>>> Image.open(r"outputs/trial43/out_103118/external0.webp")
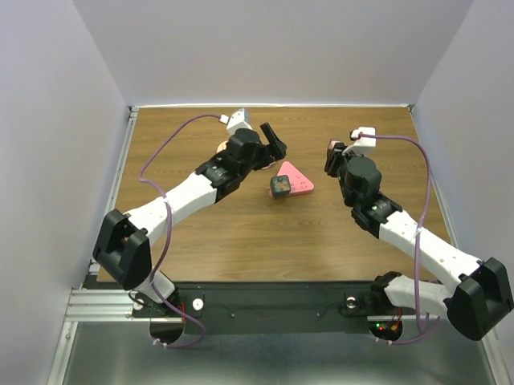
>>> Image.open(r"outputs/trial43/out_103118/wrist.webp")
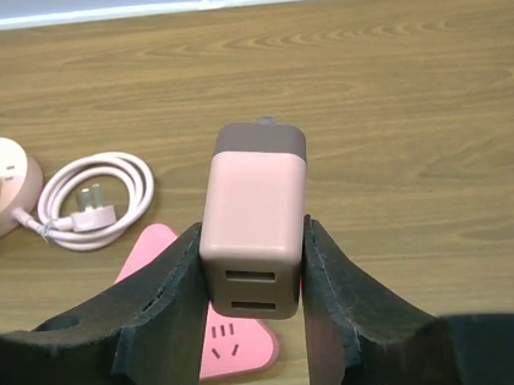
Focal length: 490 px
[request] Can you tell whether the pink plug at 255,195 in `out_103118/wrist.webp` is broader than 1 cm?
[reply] yes
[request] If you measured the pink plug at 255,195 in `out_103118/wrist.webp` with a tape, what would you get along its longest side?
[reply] around 5.5 cm
